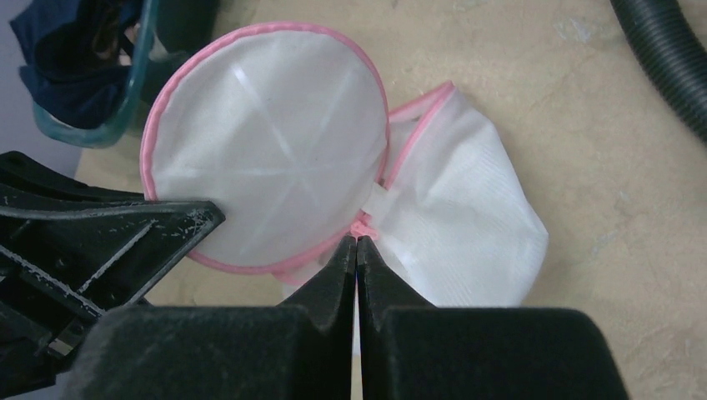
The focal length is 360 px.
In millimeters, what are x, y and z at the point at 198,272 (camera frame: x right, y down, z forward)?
(-174, 71, 386)

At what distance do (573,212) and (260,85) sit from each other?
0.643ft

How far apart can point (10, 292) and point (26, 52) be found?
1.121ft

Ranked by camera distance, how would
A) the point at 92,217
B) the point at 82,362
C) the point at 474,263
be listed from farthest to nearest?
the point at 474,263
the point at 92,217
the point at 82,362

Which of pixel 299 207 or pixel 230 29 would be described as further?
pixel 230 29

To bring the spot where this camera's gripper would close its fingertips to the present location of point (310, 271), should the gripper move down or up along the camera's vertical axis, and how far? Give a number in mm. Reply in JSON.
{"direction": "down", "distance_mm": 31}

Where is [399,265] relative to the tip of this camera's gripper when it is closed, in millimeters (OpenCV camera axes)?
(27, 24, 88)

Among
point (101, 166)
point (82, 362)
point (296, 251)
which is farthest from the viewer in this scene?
point (101, 166)

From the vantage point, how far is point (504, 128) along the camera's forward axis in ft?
0.790

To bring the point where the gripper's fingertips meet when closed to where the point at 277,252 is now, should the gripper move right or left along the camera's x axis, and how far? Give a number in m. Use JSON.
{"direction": "left", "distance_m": 0.052}

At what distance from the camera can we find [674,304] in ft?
0.618

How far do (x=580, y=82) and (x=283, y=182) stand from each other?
19.1cm

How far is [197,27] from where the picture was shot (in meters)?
0.396

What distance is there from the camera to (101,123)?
0.337 metres

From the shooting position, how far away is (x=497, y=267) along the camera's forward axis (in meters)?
0.210

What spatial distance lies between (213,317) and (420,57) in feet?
0.919

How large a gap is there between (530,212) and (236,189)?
0.552 feet

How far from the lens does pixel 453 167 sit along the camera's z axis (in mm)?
225

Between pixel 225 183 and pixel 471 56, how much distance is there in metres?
0.190

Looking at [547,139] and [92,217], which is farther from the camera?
[547,139]

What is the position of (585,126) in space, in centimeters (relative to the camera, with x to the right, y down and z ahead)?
(13.6, -4.8, 21.7)

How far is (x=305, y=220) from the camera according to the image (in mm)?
230

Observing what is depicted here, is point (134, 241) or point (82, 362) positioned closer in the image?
point (82, 362)

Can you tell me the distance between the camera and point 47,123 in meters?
0.414

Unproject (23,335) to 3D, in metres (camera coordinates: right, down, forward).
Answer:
(-0.166, 0.064, 0.177)

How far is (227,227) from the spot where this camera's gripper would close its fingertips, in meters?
0.097

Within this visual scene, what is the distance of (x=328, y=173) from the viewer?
226 mm
